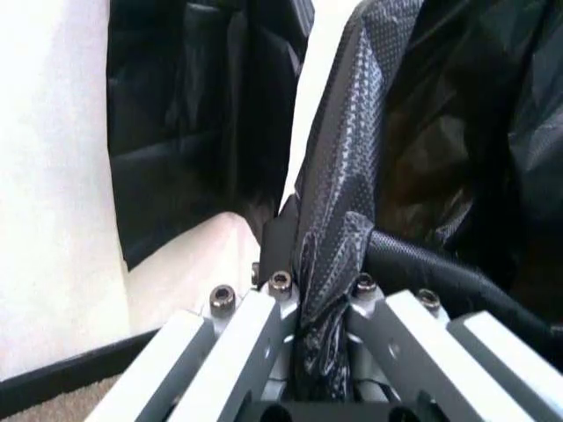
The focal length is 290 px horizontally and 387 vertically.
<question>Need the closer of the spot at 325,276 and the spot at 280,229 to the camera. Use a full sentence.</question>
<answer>In the comparison between the spot at 325,276 and the spot at 280,229, the closer to the camera is the spot at 325,276.</answer>
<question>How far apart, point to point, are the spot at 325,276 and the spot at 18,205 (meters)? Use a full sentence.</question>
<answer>The spot at 18,205 lies at a distance from the spot at 325,276 of about 0.395 m.</answer>
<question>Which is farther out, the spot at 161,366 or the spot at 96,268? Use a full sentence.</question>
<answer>From the camera's viewpoint, the farther of the spot at 161,366 and the spot at 96,268 is the spot at 96,268.</answer>
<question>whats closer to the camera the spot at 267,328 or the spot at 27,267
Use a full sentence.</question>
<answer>For the spot at 267,328 versus the spot at 27,267, closer to the camera is the spot at 267,328.</answer>
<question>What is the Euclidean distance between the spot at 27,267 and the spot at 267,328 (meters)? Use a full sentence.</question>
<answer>The distance from the spot at 27,267 to the spot at 267,328 is 0.428 m.</answer>
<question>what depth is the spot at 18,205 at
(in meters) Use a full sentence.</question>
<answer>The photo places the spot at 18,205 at a depth of 0.325 m.</answer>
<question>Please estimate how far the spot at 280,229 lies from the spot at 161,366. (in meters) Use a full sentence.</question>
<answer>A string stretched from the spot at 280,229 to the spot at 161,366 would measure 0.065 m.</answer>
